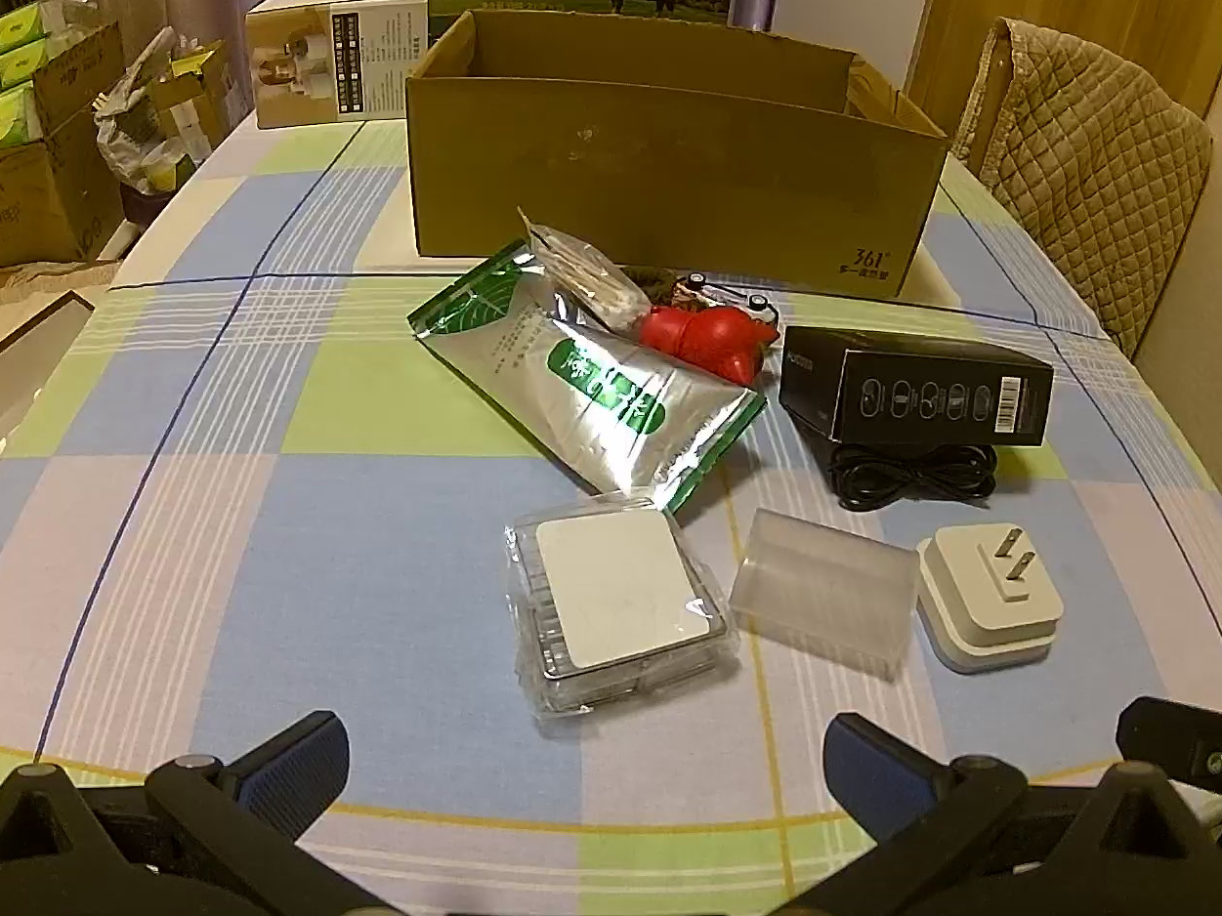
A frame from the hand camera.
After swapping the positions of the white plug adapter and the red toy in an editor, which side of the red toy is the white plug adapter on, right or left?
left
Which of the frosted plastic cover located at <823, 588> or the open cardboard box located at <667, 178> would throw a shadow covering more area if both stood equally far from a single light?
the open cardboard box
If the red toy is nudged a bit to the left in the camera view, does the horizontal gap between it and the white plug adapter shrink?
no
